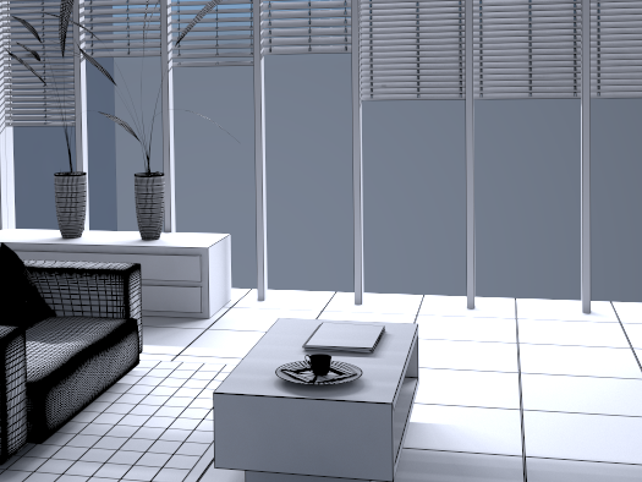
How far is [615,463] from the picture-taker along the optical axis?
4.46m

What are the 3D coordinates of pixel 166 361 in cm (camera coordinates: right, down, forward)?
(-83, 64, 584)

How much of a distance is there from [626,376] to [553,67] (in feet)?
7.21

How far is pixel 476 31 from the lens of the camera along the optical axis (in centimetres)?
696

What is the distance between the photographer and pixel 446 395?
17.4 ft

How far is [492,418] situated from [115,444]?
1.66 meters

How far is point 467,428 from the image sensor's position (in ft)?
15.9

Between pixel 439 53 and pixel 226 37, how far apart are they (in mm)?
1436

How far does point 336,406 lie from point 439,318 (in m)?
3.01

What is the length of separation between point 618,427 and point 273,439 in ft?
5.56

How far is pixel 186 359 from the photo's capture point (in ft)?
19.4

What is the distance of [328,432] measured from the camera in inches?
155

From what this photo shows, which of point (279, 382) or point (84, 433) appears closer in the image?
point (279, 382)

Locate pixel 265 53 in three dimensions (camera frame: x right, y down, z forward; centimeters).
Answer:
(-37, -127, 721)

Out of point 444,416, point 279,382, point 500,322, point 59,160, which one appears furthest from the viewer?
point 59,160

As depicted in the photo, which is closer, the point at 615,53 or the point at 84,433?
the point at 84,433

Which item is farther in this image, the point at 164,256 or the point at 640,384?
the point at 164,256

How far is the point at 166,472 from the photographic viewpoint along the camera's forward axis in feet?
14.0

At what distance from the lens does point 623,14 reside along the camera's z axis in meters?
6.80

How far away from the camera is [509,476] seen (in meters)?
4.30

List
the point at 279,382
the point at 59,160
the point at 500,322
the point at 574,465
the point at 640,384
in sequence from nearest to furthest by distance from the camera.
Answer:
the point at 279,382 → the point at 574,465 → the point at 640,384 → the point at 500,322 → the point at 59,160

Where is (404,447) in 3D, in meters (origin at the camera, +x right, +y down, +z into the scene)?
(0.33, 0.84, 4.60)

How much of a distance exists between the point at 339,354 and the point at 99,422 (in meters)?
1.16
